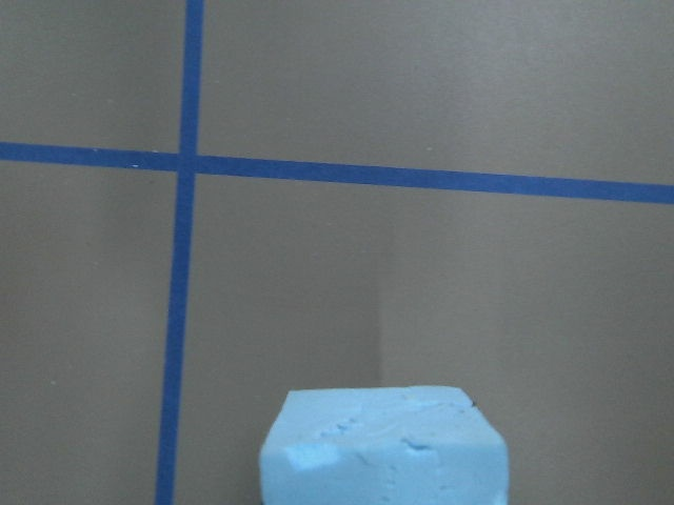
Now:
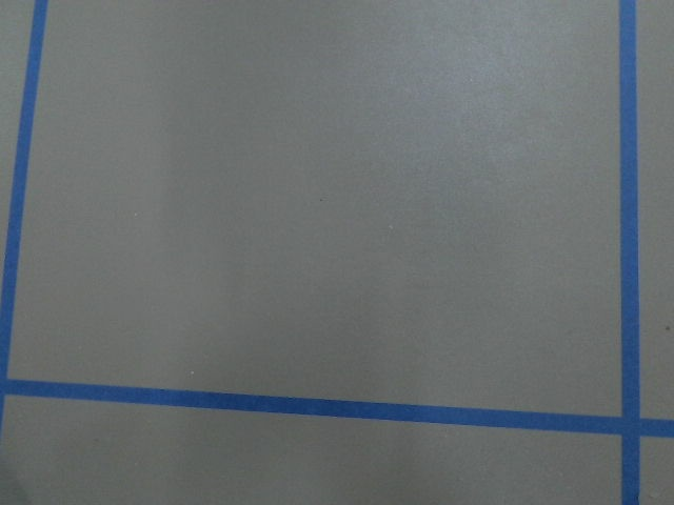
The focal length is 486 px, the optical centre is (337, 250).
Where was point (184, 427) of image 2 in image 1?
[443, 215]
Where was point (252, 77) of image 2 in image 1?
out of view
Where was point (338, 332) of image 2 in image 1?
[628, 107]
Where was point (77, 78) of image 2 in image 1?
out of view
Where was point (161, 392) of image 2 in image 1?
[414, 175]
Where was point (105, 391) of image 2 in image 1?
[344, 174]
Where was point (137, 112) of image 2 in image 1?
out of view
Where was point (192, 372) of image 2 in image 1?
[451, 152]
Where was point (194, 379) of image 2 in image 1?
[454, 160]
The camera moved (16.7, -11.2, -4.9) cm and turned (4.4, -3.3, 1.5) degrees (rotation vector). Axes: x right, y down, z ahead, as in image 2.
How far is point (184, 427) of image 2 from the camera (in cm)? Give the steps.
Match in image 1: (443, 215)
Lens distortion: small
Corrected for the turn = (443, 215) rotated by (-4.4, 3.3, -1.5) degrees = (472, 249)
Shift in x = 472 - 184 = 288 px
Pixels from centre = 472 - 337 = 135 px
Depth = (focal length × move right - pixels from centre × move ahead) / shift = (486 × 16.7 - 135 × (-4.9)) / 288 = (8116.2 - (-661.5)) / 288 = 8777.7 / 288 = 30.5 cm
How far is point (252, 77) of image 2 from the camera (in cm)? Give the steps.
Match in image 1: out of view, so can't triangulate
Estimated depth ≈ 32.5 cm
